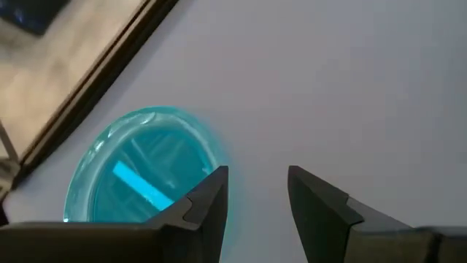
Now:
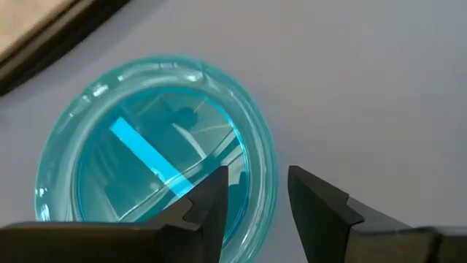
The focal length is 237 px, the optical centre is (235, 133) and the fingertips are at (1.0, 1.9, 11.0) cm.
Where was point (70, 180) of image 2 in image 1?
[86, 214]
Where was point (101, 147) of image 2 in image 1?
[108, 188]
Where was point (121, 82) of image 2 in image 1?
[110, 137]
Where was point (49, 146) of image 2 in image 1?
[71, 189]
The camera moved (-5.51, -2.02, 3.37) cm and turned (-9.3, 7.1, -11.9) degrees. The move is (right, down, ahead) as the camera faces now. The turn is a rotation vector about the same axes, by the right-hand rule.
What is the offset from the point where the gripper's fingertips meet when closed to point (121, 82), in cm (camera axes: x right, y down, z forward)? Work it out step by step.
Same point in image 1: (110, 137)
Lens distortion: small
Without the rotation = (110, 137) rotated by (9.3, -7.1, 11.9) degrees = (73, 65)
Parallax in x = 73 − 121 = -48 px
Pixels from centre = 73 − 235 = -162 px
Depth = (focal length × move right − pixels from centre × move ahead) / parallax = (237 × (-5.51) − (-162) × 3.37) / (-48) = (-1305.87 − (-545.94)) / (-48) = -759.93 / (-48) = 15.8 cm
Right of the camera = (x − centre x) × depth / focal length = (121 − 235) × 15.8 / 237 = -7.6 cm
Down from the camera = (y − centre y) × depth / focal length = (82 − 133) × 15.8 / 237 = -3.4 cm
From the fingertips = (right, down, depth) − fingertips = (-7.6, -3.4, 15.8) − (1.0, 1.9, 11.0) = (-8.6, -5.3, 4.8) cm
If I closed now, would that point be between the fingertips? no
